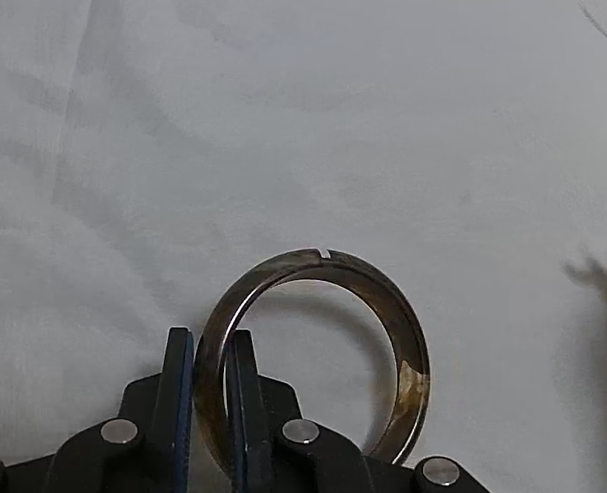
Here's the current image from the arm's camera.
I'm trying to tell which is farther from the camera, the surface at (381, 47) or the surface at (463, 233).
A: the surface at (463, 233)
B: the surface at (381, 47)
B

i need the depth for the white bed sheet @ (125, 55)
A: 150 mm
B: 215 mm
B

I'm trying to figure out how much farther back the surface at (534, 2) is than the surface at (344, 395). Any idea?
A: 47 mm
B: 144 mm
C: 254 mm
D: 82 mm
C

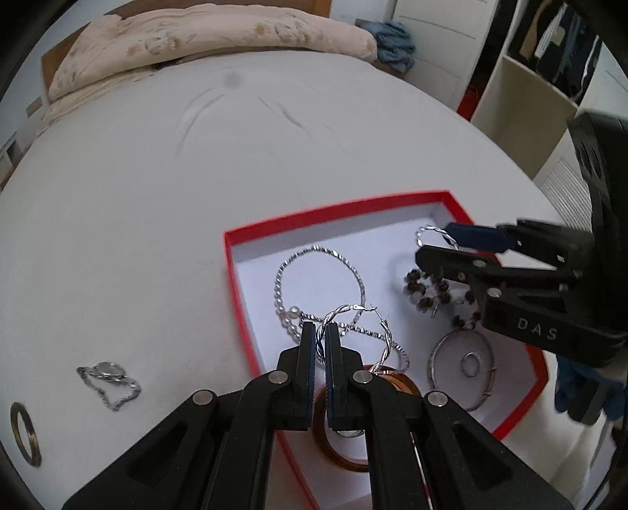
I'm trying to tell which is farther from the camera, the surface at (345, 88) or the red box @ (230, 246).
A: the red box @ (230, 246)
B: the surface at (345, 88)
B

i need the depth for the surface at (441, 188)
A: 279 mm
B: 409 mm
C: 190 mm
A

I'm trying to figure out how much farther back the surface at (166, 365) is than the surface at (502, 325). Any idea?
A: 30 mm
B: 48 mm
B

